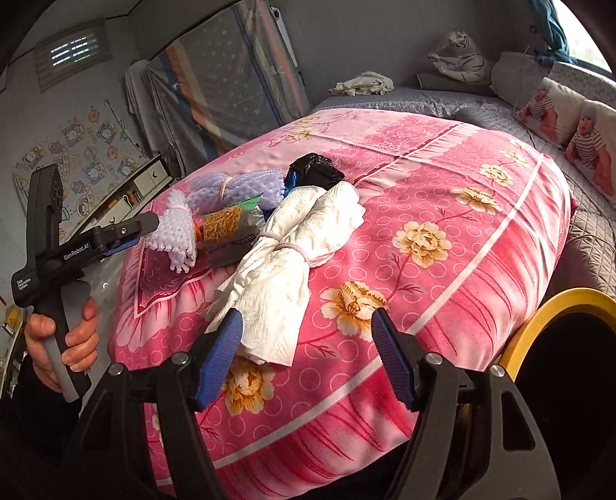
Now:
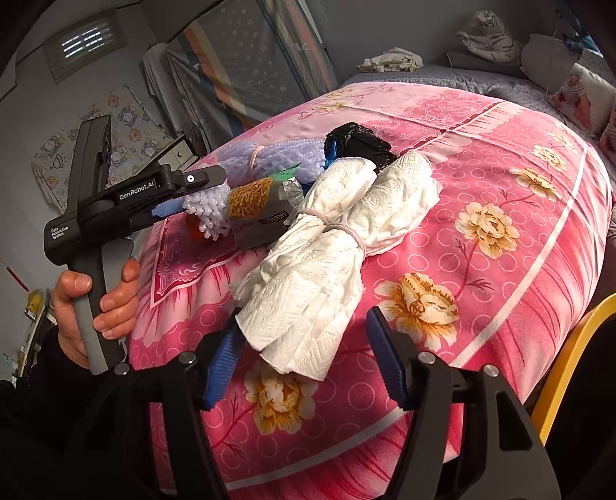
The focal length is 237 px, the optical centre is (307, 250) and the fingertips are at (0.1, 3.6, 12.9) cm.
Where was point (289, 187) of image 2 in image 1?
[252, 215]
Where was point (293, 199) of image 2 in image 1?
[256, 224]
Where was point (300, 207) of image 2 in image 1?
[262, 231]
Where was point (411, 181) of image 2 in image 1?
[342, 207]
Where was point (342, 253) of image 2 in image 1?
[296, 267]
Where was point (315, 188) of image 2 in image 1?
[274, 214]
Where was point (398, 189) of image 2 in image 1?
[333, 214]
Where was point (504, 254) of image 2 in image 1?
[435, 263]
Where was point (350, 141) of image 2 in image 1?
[309, 170]
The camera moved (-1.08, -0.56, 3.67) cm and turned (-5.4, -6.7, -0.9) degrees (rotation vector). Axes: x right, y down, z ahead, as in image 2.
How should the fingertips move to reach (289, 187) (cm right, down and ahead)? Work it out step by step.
In image 1: (252, 215)
Lens distortion: small
With the camera's turn undone = (252, 215) rotated by (5.4, 6.7, 0.9) degrees = (281, 192)
Shift in x = 281 - 289 = -8 px, too small to triangulate
Depth ≈ 17.0 cm
Right of the camera ≈ -1.3 cm
Down from the camera ≈ -4.7 cm
From the fingertips = (right, down, depth) - fingertips = (-1.3, -4.7, 17.0) - (0.1, 3.6, 12.9) = (-1.4, -8.3, 4.1) cm
Would closing now pinch that exact spot? no
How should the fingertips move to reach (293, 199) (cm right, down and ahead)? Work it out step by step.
In image 1: (256, 224)
Lens distortion: small
With the camera's turn undone = (256, 224) rotated by (5.4, 6.7, 0.9) degrees = (284, 201)
Shift in x = 284 - 293 = -9 px, too small to triangulate
Depth ≈ 17.4 cm
Right of the camera = (x - centre x) × depth / focal length = (293 - 307) × 17.4 / 237 = -1.0 cm
Down from the camera = (y - centre y) × depth / focal length = (199 - 250) × 17.4 / 237 = -3.7 cm
From the fingertips = (right, down, depth) - fingertips = (-1.0, -3.7, 17.4) - (0.1, 3.6, 12.9) = (-1.1, -7.3, 4.5) cm
Would closing now pinch that exact spot? no
